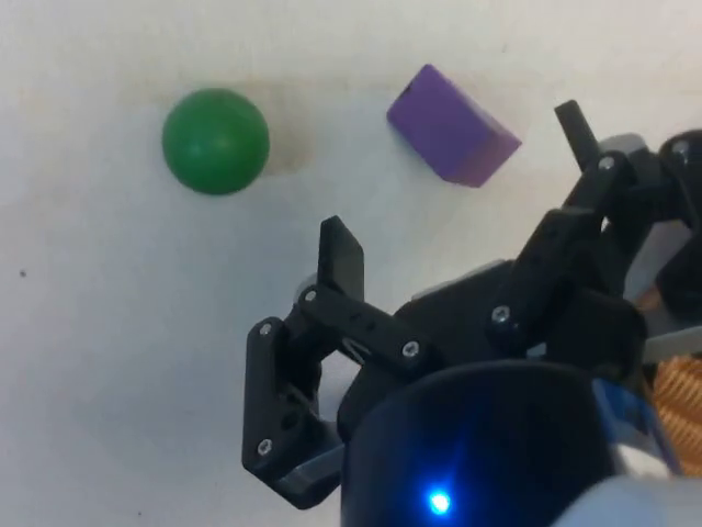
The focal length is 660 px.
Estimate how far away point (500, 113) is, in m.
0.298
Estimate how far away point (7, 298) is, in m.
0.343
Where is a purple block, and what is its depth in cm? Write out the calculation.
Position in the image: (450, 131)
Edges: (402, 92), (495, 171)
Apparent span = sqrt((495 - 402)^2 + (171 - 92)^2) = 122 px
True span ≈ 5.5 cm
Distance from the camera = focal length * true span / apparent span = 660 * 5.5 / 122 = 29.8 cm
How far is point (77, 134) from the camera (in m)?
0.298
